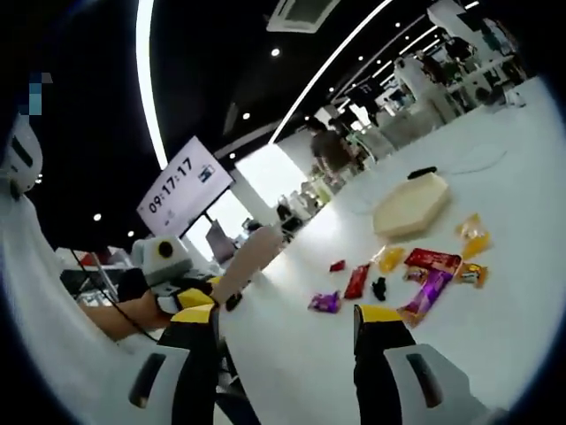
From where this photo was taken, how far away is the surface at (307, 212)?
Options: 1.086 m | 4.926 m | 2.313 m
4.926 m
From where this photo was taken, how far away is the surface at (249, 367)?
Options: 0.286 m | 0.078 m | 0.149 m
0.286 m
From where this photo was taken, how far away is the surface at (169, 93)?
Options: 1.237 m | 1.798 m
1.798 m
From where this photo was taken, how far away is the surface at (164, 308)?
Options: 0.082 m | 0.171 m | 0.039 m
0.171 m
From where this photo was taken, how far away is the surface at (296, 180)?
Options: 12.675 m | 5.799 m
5.799 m
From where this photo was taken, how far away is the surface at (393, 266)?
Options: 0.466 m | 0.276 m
0.276 m
